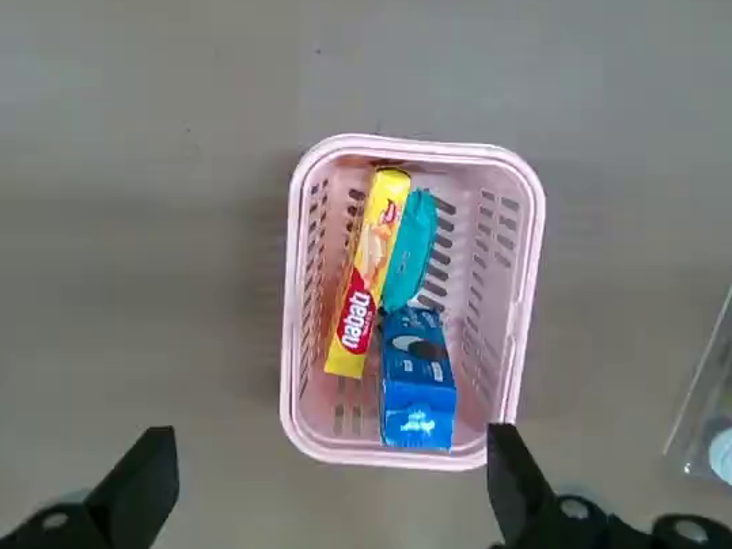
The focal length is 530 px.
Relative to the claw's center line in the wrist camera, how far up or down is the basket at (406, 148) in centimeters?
up by 9.7cm
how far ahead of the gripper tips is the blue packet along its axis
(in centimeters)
approx. 24.8cm
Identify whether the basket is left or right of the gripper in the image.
right
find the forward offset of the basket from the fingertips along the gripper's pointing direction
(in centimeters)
approx. 25.6cm
